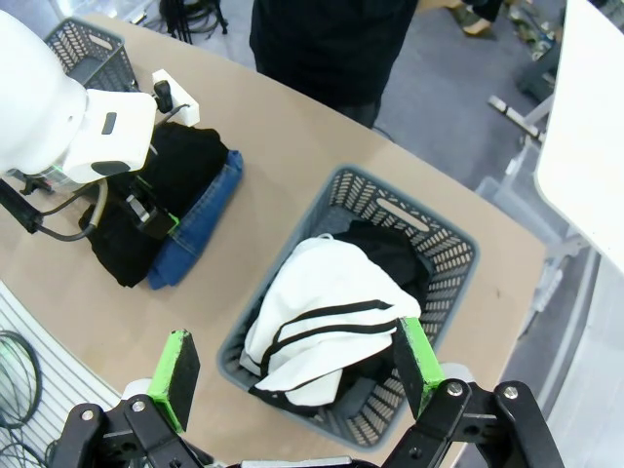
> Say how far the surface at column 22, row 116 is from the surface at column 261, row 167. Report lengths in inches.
16.5 in
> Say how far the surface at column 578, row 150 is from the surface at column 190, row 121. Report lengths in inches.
33.2 in
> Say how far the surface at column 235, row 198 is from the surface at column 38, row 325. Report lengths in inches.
21.3 in
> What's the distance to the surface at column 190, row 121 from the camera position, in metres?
0.315 m
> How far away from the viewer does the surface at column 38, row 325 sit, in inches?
23.5 in
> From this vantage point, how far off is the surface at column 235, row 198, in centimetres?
55.2 cm
